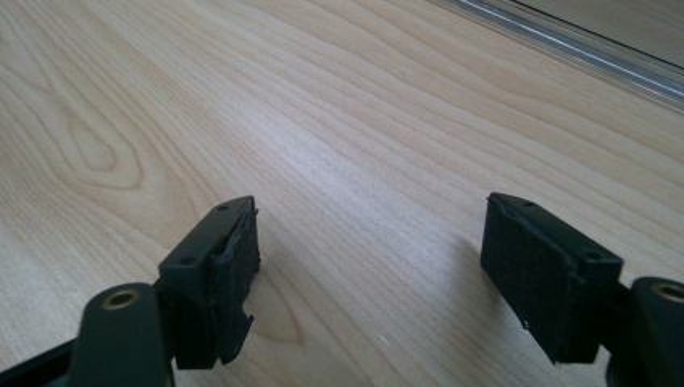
Input: depth from camera for the point at x=525, y=339
I need it in inches.
Output: 3.7in or so.
Input: Distance to the point at x=420, y=74 exceeds distance to the point at x=325, y=221 by how much (inches)?
Output: Roughly 1.3in farther from the camera.
Input: If you stretched a string from the point at x=525, y=339 straight to the point at x=420, y=74, how long would it be (inches)?
Output: That's roughly 4.1in.
Input: Need the closer of the point at x=144, y=83 and the point at x=341, y=191 to the camera.
Output: Pretty sure it's the point at x=341, y=191.
Input: Who is nearer to the camera, the point at x=204, y=231 or the point at x=404, y=270?
Output: It's the point at x=204, y=231.
Input: Roughly how far is the point at x=404, y=270 from the point at x=325, y=221 in the actual scene (inches)?
Output: Roughly 1.1in in a straight line.
